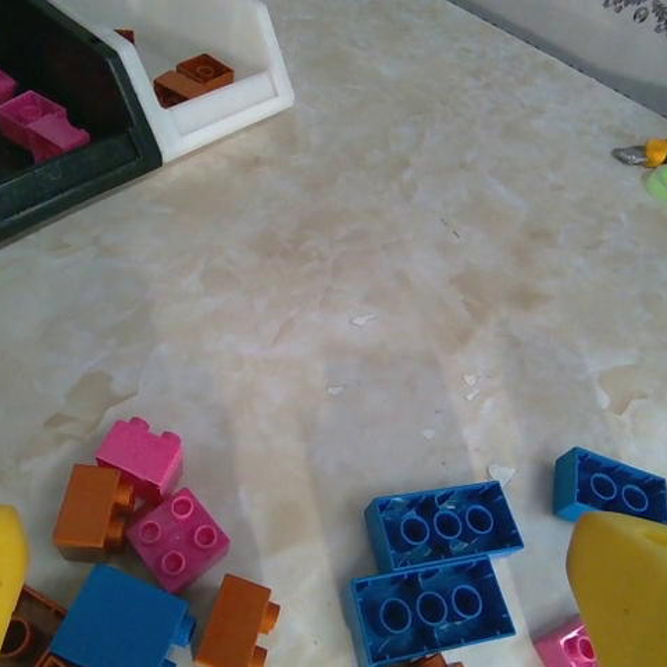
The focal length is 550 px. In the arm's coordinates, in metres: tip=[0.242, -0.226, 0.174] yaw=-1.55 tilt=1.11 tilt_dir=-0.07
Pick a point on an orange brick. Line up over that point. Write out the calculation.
Orange brick: pixel (198, 72)
Where the gripper would land: (232, 647)
Gap right in the image ≈ -0.055 m
Gap up in the image ≈ 0.376 m
Image right, in the arm's axes = (cos(yaw), sin(yaw)) = (cos(-1.55), sin(-1.55)) = (0.021, -1.000)
Image up, in the arm's axes = (-sin(yaw), cos(yaw)) = (1.000, 0.021)
Move = gap right · image right + gap up · image up = -0.055 · (0.021, -1.000) + 0.376 · (1.000, 0.021) = (0.375, 0.063) m
Goal = tip + move = (0.242, -0.226) + (0.375, 0.063) = (0.617, -0.163) m
Distance to move = √(0.375² + 0.063²) = 0.380 m
Lined up before moving (within 0.02 m)? 0.380 ≥ 0.02, so no
